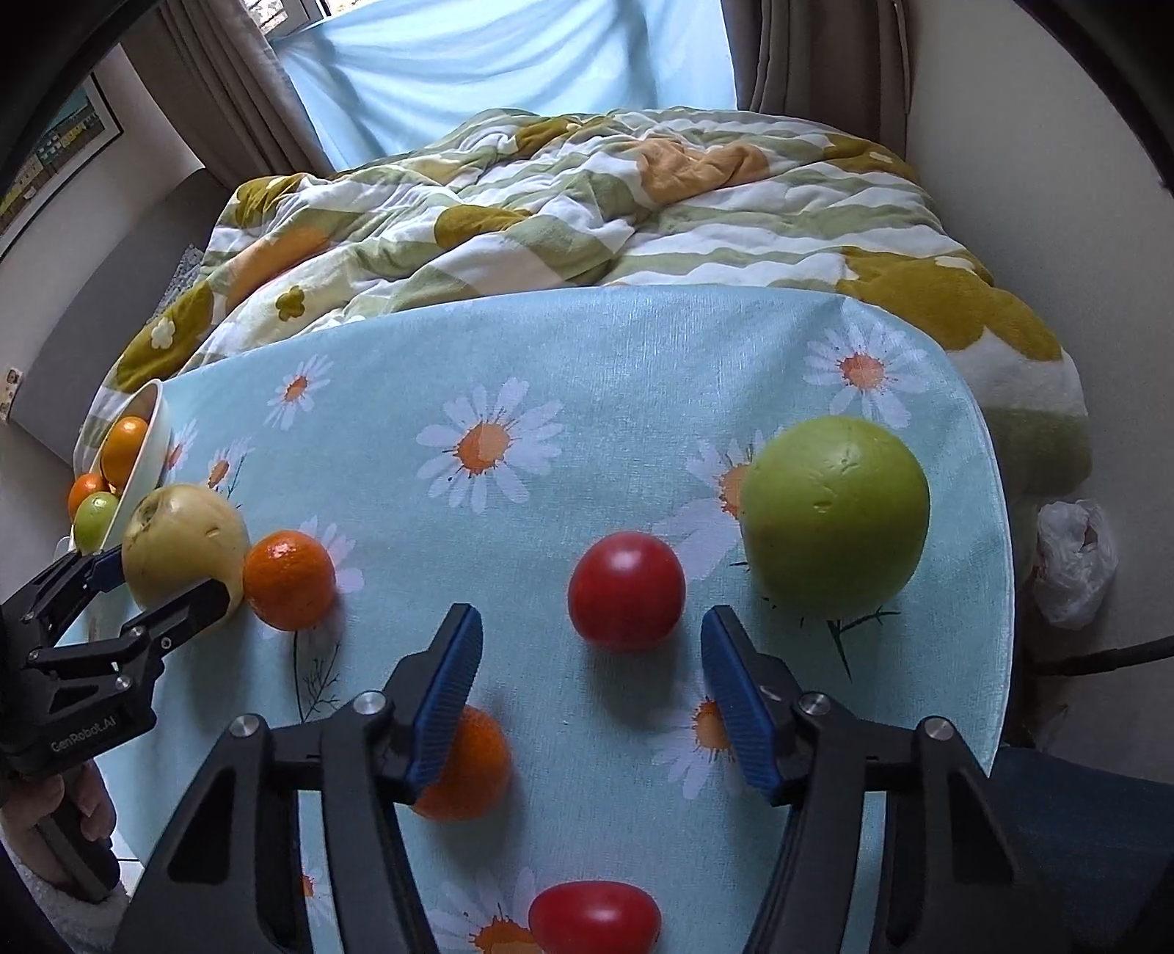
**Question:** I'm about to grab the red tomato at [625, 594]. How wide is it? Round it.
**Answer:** Approximately 3 cm

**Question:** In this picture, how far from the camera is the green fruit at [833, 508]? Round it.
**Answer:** Approximately 8 cm

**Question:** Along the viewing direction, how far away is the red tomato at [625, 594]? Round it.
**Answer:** Approximately 11 cm

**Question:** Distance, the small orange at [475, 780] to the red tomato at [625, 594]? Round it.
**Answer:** Approximately 6 cm

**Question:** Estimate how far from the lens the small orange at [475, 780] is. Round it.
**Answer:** Approximately 9 cm

